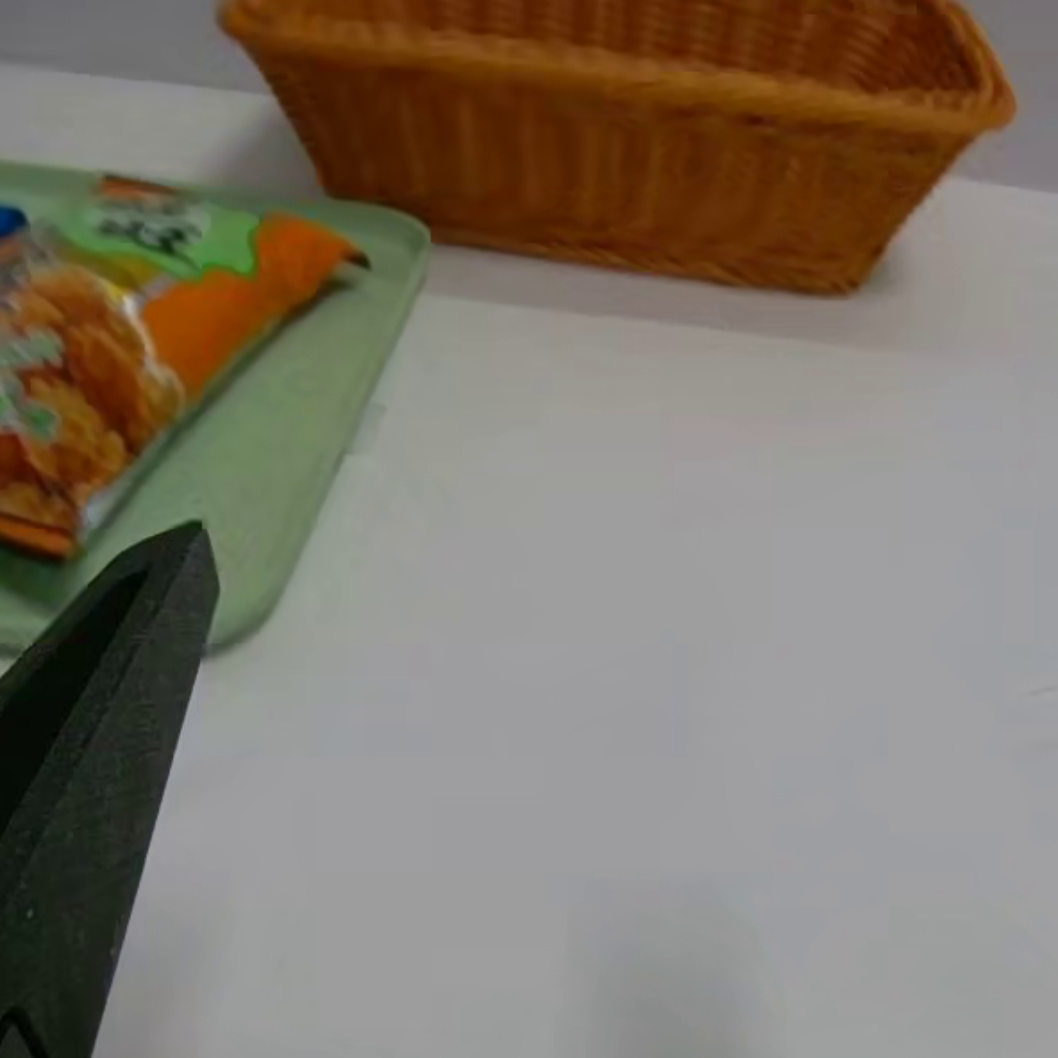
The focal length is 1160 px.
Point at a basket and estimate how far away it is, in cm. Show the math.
Pixel: (667, 115)
Edges: (259, 68), (962, 150)
Size in the image = sqrt((962 - 259)^2 + (150 - 68)^2) = 708 px
Actual size: about 25.3 cm
Distance from the camera = focal length * actual size / size in the image = 1160 * 25.3 / 708 = 41.5 cm
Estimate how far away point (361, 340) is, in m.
0.407
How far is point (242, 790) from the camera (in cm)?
25.8
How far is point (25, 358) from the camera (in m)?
0.286
